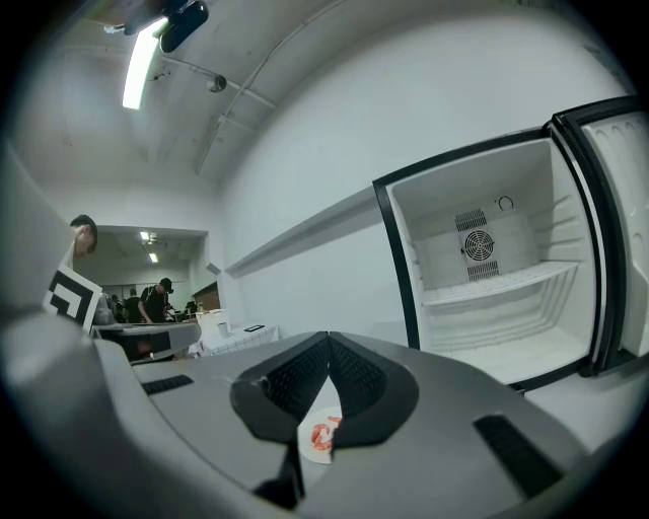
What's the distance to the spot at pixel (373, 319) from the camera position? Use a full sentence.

In this image, the depth of the spot at pixel (373, 319) is roughly 33.6 inches.

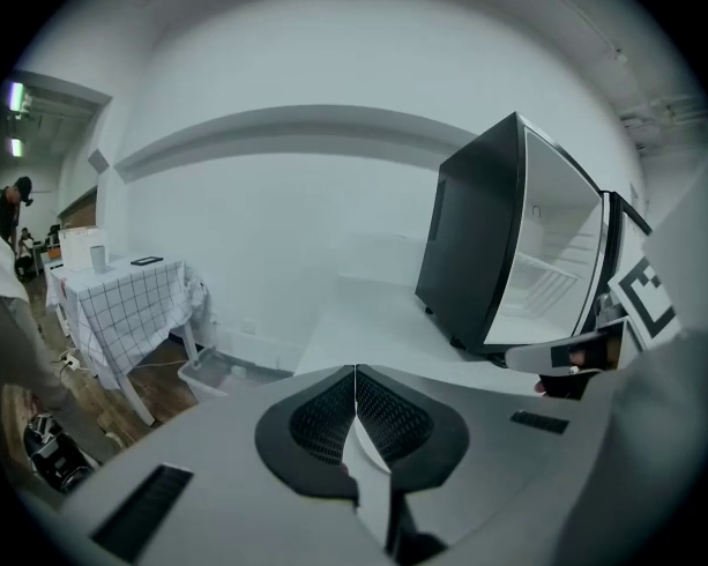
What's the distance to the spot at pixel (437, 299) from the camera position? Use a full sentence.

In this image, the depth of the spot at pixel (437, 299) is roughly 17.0 inches.

